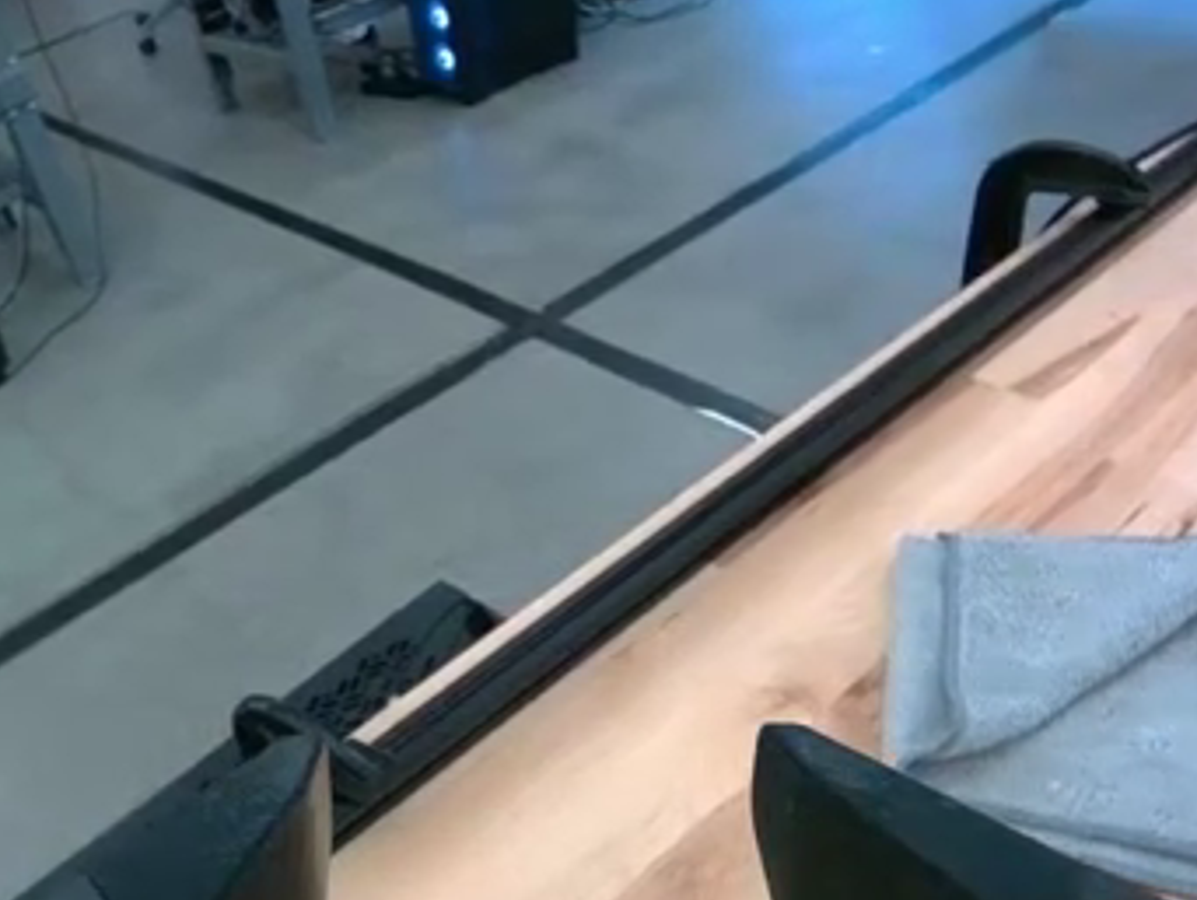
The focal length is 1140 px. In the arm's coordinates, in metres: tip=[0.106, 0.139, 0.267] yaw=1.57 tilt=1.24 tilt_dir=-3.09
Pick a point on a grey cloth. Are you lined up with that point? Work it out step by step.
Grey cloth: at (1100, 660)
Where the gripper would land if lowered vertically: below the image
Offset right in the image ≈ 0.214 m
Offset up in the image ≈ 0.249 m
Image right, in the arm's axes = (cos(yaw), sin(yaw)) = (cos(1.57), sin(1.57)) = (0.001, 1.000)
Image up, in the arm's axes = (-sin(yaw), cos(yaw)) = (-1.000, 0.001)
Move = offset right × image right + offset up × image up = 0.214 × (0.001, 1.000) + 0.249 × (-1.000, 0.001) = (-0.249, 0.214) m
Target = tip + move = (0.106, 0.139) + (-0.249, 0.214) = (-0.143, 0.353) m
Distance to move = √((-0.249)² + 0.214²) = 0.328 m
Lined up (within 0.02 m)? 0.328 ≥ 0.02, so no
